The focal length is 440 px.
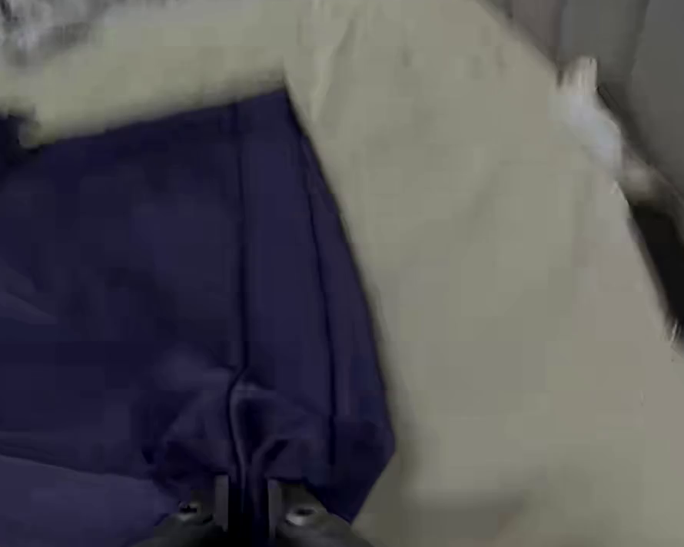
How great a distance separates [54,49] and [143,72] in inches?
11.79

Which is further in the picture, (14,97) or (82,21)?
(82,21)

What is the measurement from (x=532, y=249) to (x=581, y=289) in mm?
38

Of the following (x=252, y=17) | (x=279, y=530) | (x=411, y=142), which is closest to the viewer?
(x=279, y=530)

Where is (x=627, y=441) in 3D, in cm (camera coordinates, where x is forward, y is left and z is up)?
(19.3, -15.5, -8.4)

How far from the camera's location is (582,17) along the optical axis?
1.349 ft

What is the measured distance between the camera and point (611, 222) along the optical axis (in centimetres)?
27.4

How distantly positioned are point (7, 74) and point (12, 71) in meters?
0.011

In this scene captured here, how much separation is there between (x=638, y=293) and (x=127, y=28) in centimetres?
73.2

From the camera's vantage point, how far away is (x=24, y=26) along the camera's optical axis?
58.8 centimetres

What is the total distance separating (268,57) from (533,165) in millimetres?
300

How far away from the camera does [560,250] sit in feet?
0.841

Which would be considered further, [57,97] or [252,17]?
[252,17]

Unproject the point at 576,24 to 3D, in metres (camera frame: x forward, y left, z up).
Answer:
(0.425, -0.290, 0.288)

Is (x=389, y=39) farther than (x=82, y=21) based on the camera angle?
No

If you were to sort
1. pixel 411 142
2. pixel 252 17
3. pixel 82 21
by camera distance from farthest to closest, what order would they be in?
1. pixel 82 21
2. pixel 252 17
3. pixel 411 142

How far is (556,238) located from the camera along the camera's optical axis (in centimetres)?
26.3

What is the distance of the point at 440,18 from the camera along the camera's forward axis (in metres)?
0.523

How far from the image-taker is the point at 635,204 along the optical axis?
11.32 inches

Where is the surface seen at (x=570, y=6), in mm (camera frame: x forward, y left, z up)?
(427, -289, 315)

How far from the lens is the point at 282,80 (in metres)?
0.403

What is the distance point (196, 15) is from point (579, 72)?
53.0cm

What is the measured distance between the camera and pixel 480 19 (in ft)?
1.720
